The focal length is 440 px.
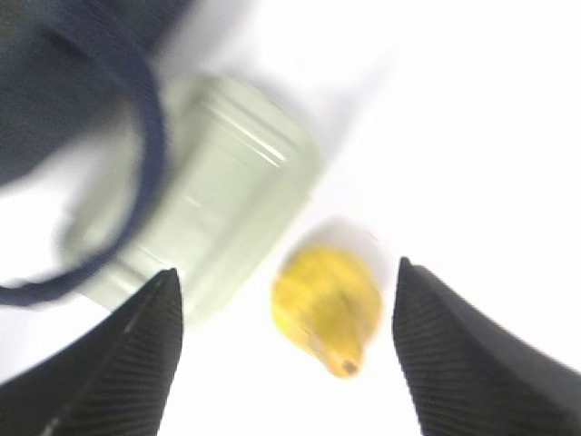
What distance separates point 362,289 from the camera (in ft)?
0.85

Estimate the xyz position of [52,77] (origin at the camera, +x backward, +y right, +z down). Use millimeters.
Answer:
(-203, -109, -56)

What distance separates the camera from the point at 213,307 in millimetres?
246

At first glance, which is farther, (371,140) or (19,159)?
(371,140)

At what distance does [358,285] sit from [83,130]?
0.589 feet

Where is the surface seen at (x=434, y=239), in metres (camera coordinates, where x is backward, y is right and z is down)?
(-0.312, 0.099, 0.026)

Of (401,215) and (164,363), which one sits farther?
(401,215)

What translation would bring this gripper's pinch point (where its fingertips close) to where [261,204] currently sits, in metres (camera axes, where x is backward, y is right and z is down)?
(-0.124, -0.016, -0.024)

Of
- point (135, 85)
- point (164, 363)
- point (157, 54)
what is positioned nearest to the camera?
point (164, 363)

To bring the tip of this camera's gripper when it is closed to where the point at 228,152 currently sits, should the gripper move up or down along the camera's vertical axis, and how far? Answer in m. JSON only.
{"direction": "up", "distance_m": 0.052}

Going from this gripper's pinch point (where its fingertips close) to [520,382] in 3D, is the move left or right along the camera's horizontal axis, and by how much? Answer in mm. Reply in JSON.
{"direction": "right", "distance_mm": 36}

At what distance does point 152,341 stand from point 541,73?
0.33m

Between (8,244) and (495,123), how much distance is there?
1.106ft

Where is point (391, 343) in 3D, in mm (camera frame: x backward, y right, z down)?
(-310, 69, 99)

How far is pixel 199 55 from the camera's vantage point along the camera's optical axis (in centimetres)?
30.2

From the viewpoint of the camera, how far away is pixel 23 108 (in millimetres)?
201

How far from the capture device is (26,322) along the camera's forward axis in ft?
0.96

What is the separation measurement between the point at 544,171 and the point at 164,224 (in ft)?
0.85

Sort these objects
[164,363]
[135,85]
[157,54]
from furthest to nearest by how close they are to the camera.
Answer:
[157,54], [135,85], [164,363]

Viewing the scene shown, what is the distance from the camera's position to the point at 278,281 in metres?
0.27

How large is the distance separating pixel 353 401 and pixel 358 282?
0.10 m

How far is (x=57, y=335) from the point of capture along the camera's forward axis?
29.3cm

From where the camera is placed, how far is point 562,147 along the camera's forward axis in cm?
31.8

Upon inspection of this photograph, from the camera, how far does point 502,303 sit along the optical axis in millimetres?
316

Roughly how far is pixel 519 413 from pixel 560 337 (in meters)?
0.31

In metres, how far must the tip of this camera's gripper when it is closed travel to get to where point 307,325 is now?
0.13
